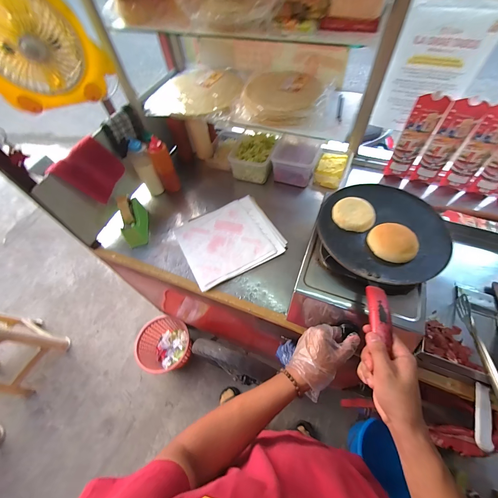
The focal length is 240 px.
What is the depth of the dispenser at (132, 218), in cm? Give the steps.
Edge pixels: (126, 196), (133, 248)
Physical size ≈ 16.7 cm
Size in pixels = sqrt((133 - 126)^2 + (248 - 196)^2) = 52 px
Distance = focal length * physical size / size in pixels = 240 * 16.7 / 52 = 77.1 cm
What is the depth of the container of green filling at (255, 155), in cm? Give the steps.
Edge pixels: (259, 132), (248, 182)
Physical size ≈ 19.2 cm
Size in pixels = sqrt((259 - 248)^2 + (182 - 132)^2) = 51 px
Distance = focal length * physical size / size in pixels = 240 * 19.2 / 51 = 90.4 cm
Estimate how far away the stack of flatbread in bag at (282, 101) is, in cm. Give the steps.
Edge pixels: (240, 95), (324, 101)
Physical size ≈ 24.8 cm
Size in pixels = sqrt((324 - 240)^2 + (101 - 95)^2) = 84 px
Distance = focal length * physical size / size in pixels = 240 * 24.8 / 84 = 70.9 cm
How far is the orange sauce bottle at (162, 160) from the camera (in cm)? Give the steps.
Edge pixels: (151, 136), (176, 192)
Physical size ≈ 21.0 cm
Size in pixels = sqrt((176 - 151)^2 + (192 - 136)^2) = 61 px
Distance = focal length * physical size / size in pixels = 240 * 21.0 / 61 = 82.6 cm
